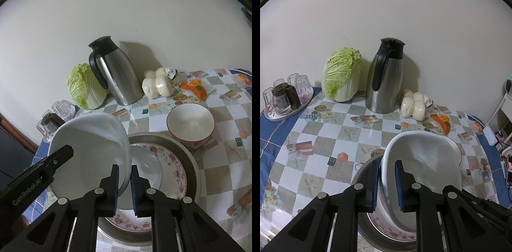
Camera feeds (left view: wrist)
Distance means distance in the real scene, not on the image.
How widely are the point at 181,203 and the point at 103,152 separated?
0.132m

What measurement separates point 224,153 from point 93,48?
483 mm

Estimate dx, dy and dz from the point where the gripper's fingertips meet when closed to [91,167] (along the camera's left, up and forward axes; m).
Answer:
(0.048, -0.013, 0.039)

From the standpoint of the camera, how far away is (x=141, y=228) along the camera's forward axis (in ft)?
0.466

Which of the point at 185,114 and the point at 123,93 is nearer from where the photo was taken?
the point at 185,114

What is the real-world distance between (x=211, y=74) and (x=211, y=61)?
6.5 cm

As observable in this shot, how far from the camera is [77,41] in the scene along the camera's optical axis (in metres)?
0.400

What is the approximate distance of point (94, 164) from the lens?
0.543ft

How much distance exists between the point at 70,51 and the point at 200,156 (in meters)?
0.632

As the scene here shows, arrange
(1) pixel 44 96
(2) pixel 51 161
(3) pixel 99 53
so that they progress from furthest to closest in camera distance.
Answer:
(1) pixel 44 96 > (3) pixel 99 53 > (2) pixel 51 161

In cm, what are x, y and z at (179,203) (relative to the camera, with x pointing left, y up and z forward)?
(-3.7, -5.2, 6.2)

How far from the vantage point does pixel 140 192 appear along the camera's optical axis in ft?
0.244

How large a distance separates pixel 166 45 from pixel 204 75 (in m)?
0.202

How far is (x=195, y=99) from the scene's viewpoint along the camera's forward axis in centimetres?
34.4

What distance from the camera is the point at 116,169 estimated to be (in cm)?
10.6

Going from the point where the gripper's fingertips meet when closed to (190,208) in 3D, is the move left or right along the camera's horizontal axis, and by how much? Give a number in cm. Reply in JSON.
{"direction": "right", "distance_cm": 4.4}

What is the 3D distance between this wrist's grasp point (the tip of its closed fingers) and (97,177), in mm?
57

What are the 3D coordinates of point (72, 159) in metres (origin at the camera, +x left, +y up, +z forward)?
(0.081, -0.049, 0.160)

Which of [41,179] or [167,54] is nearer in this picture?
[41,179]

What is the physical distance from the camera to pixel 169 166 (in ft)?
0.715

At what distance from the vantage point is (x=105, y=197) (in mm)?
71

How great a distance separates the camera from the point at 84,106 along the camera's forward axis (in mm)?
499

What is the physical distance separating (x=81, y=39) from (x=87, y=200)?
569mm

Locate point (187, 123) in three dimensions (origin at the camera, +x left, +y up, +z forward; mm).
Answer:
(-166, 11, 295)

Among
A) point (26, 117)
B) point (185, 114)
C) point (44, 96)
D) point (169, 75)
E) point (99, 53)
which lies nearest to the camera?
point (185, 114)

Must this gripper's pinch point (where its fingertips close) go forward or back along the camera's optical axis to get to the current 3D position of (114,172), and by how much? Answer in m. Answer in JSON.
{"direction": "back", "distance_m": 0.026}
